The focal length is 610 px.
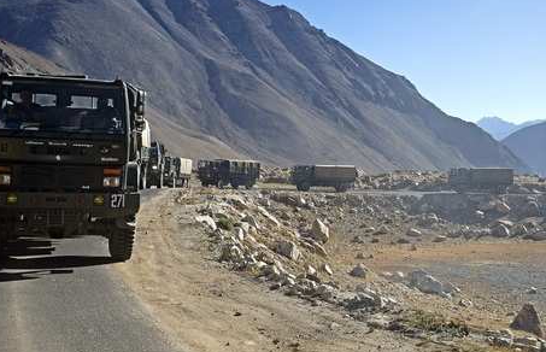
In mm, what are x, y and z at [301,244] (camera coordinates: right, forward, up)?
(1358, 28318, -3144)

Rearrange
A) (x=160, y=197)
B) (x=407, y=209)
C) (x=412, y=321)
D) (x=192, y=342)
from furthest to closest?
(x=407, y=209) > (x=160, y=197) > (x=412, y=321) > (x=192, y=342)

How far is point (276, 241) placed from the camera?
24.0 m

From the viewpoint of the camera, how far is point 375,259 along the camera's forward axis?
1278 inches

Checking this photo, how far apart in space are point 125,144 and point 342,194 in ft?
127

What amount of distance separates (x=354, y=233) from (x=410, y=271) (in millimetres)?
12797

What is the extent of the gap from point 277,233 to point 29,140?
18055 millimetres

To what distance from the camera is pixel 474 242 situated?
4048cm

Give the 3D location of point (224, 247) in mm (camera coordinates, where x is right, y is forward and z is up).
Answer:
(-1308, 17015, -1964)

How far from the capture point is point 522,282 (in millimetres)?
27664

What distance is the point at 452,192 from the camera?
196ft

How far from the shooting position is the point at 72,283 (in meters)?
10.9

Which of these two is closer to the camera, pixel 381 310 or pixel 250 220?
pixel 381 310

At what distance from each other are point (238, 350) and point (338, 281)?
13.4 m

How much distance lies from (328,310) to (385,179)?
217 ft

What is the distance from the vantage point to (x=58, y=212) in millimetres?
11533

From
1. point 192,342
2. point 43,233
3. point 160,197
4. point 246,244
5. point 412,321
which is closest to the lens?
point 192,342

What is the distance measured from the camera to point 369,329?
9376mm

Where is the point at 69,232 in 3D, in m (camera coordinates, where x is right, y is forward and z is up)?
(-3.81, 11.85, -1.04)

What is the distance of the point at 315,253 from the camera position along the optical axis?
2735 centimetres

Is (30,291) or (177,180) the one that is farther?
(177,180)

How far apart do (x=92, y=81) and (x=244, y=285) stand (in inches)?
202

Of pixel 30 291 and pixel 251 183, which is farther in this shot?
pixel 251 183
